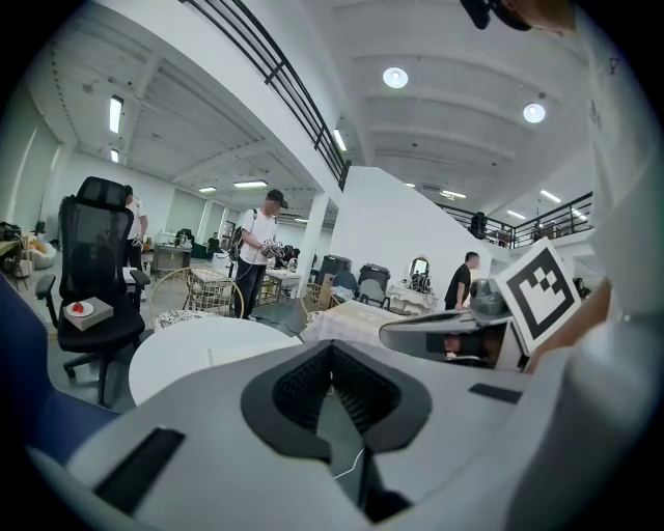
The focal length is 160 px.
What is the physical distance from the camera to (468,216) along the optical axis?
181.82 inches

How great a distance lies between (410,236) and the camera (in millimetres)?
3390

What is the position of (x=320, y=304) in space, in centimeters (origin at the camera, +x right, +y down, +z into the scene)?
(-20.8, 74.0, 293.9)

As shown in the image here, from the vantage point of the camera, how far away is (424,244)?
3.289 m

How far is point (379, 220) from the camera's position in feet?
11.841

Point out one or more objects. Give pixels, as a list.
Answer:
- table (187, 353)

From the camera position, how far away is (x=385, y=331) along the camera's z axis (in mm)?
160

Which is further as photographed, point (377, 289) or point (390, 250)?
point (390, 250)

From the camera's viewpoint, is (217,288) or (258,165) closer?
(217,288)

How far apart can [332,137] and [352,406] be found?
165.58 inches

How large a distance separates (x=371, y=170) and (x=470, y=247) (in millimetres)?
3140

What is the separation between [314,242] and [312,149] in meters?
1.759

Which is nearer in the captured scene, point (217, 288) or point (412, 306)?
point (217, 288)

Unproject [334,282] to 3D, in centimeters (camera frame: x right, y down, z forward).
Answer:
(6.1, 28.6, 263.6)

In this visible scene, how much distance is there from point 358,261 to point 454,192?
7062mm

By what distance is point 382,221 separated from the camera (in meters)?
3.587

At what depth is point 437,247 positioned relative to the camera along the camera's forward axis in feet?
10.521

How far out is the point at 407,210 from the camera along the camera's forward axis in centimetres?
344.1
